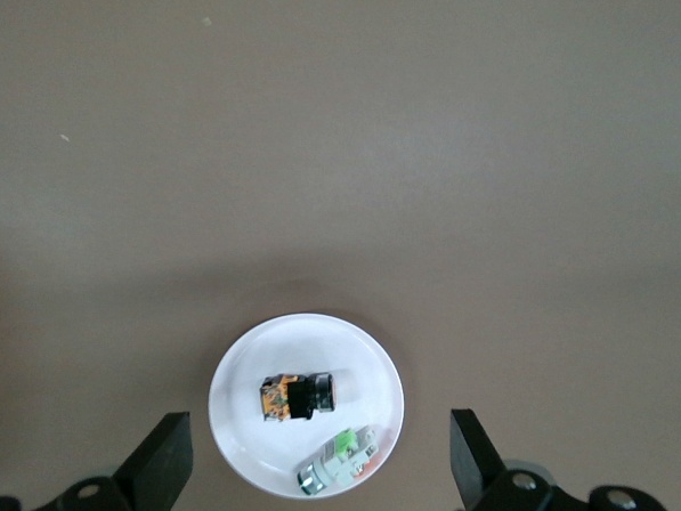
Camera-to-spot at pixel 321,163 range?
41 cm
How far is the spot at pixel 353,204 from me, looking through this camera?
41 cm
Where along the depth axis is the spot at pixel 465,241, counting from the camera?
42 cm
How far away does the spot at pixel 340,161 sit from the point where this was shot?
41 cm
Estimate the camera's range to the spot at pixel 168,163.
41 cm
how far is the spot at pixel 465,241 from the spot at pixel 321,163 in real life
15 cm
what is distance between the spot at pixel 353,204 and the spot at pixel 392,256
6 cm
